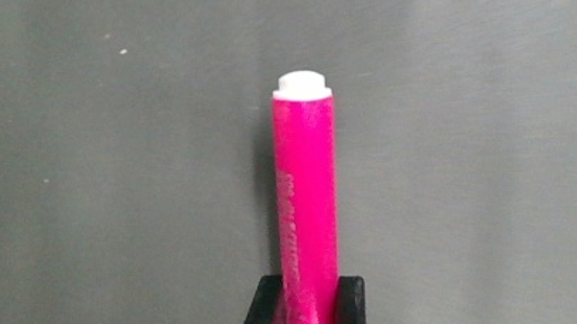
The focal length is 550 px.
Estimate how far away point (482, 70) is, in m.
0.20
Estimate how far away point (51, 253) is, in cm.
20.3
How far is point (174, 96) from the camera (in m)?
0.20
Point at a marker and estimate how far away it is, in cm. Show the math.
Pixel: (304, 102)
Opposite edges: (281, 266), (336, 264)
Apparent span = √((336 - 281)² + (266 - 264)²) = 55 px
Real span ≈ 1.5 cm
Distance from the camera = focal length × real span / apparent span = 550 × 1.5 / 55 = 15.0 cm
